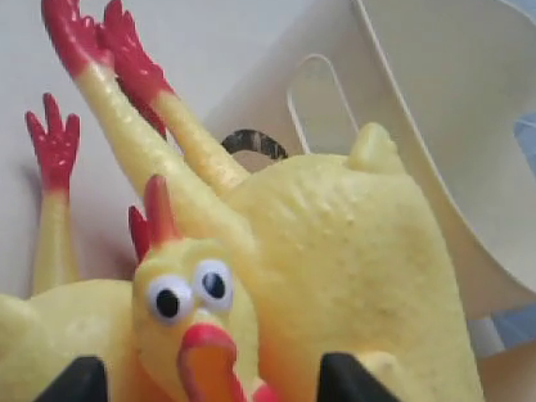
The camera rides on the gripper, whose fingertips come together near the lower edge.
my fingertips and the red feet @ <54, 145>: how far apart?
190 mm
